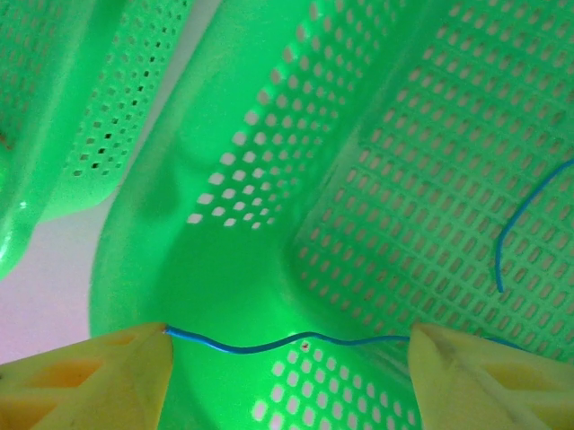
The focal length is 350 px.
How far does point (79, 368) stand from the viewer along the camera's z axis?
7.2 centimetres

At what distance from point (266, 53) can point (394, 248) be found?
11.7 centimetres

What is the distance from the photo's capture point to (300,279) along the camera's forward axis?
18.6 cm

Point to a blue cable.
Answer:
[269,346]

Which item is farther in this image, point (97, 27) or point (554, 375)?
point (97, 27)

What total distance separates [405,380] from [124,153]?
0.182 metres

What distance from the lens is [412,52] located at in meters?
0.170

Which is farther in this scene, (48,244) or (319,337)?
(48,244)

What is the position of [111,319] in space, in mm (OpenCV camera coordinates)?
(-50, 30, 100)

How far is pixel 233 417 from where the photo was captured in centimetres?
11.4

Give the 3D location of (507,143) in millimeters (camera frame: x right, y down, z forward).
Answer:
(105, -34, 167)

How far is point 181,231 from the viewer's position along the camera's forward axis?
10.9 cm

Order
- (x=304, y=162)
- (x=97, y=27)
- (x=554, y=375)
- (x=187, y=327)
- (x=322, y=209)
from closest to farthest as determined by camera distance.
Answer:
(x=554, y=375) → (x=97, y=27) → (x=187, y=327) → (x=304, y=162) → (x=322, y=209)

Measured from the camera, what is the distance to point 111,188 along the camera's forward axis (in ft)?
0.618

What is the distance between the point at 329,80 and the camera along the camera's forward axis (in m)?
0.137

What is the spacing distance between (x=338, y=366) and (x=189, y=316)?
8.2cm

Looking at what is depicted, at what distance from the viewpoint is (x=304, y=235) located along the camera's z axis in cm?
18.4

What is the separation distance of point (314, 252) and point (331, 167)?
0.045 metres
